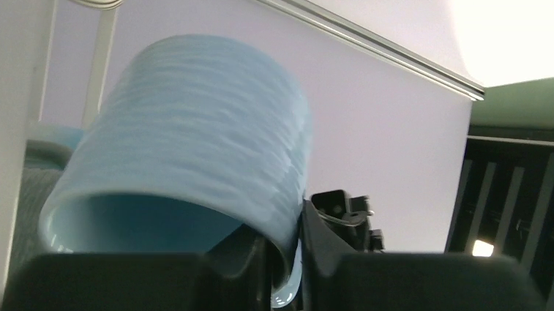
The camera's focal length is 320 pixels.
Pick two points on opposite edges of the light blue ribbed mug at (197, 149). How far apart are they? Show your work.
Real span ~ 8.4 cm
Edges: (83, 138), (306, 161)
Apparent span = sqrt((306 - 83)**2 + (161 - 138)**2) = 224 px
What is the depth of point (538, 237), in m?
1.63
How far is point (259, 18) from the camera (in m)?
0.56
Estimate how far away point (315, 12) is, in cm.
60.4
